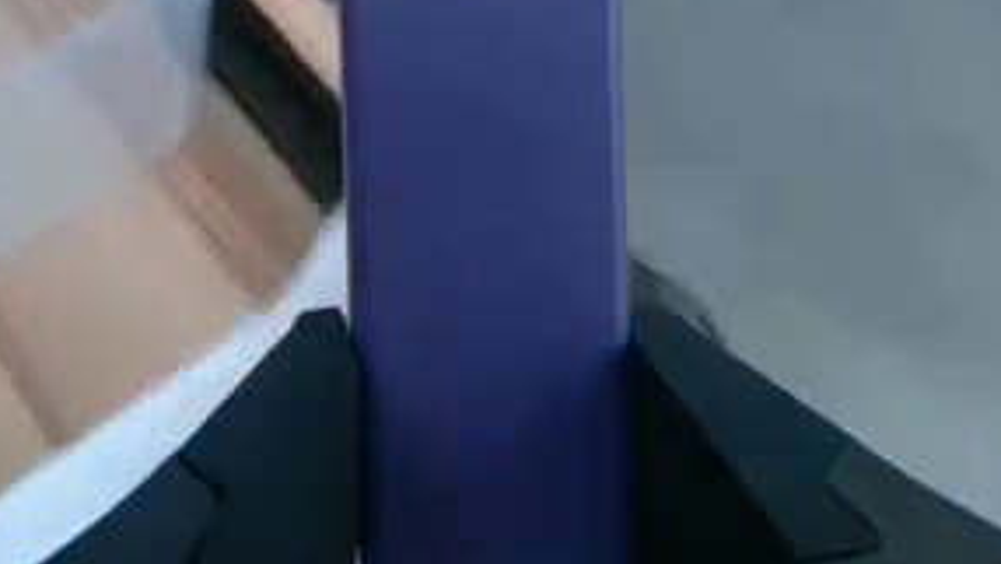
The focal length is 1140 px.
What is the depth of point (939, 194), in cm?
135.9
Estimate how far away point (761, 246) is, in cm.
131.2
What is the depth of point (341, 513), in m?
0.085
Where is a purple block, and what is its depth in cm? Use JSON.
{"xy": [481, 285], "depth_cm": 9.3}
